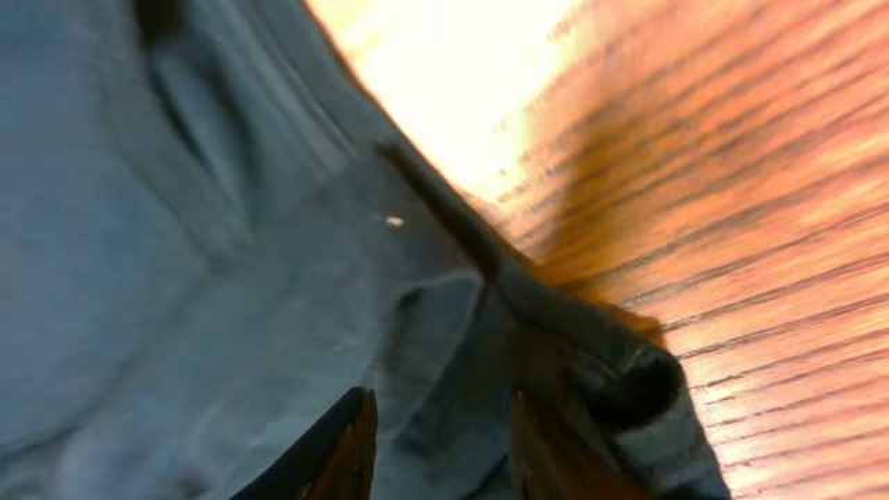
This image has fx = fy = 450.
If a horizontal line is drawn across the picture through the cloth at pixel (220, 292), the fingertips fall below it.
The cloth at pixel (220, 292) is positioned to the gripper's left.
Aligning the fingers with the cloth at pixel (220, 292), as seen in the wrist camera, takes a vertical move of 0.008 m up.
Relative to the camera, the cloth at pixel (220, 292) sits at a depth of 0.124 m.
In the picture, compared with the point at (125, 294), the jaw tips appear lower.
